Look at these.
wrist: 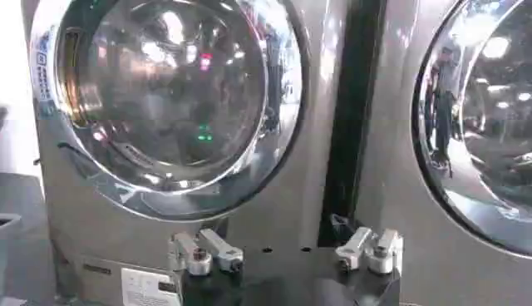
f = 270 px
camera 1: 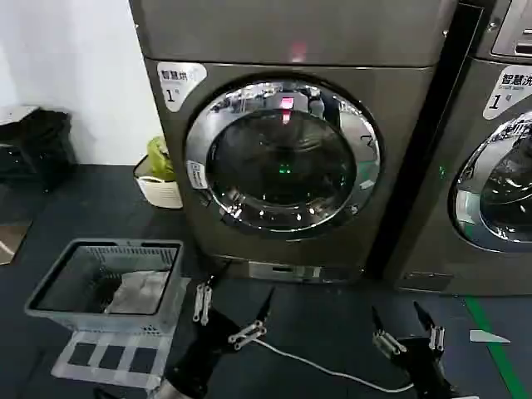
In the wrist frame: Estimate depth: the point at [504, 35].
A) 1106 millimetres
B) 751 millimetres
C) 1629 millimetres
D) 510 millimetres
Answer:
D) 510 millimetres
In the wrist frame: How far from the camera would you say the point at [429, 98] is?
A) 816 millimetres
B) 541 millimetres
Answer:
B) 541 millimetres
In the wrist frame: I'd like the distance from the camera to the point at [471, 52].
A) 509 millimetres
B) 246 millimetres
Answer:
A) 509 millimetres
